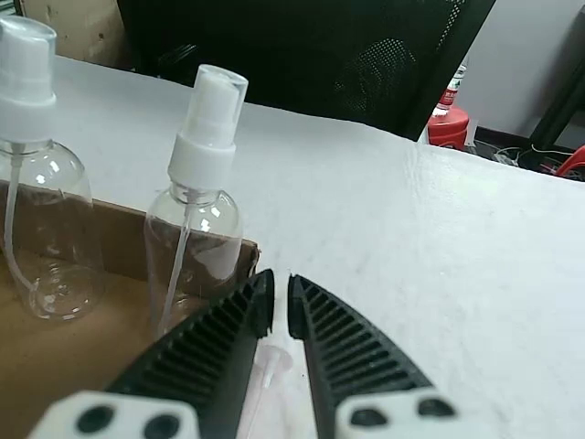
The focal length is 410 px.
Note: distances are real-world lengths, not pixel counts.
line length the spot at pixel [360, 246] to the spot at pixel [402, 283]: 4.2 cm
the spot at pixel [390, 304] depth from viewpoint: 27.5 cm
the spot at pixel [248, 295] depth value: 12.9 cm
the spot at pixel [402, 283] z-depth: 29.0 cm
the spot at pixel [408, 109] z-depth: 54.6 cm
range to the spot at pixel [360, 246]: 31.1 cm
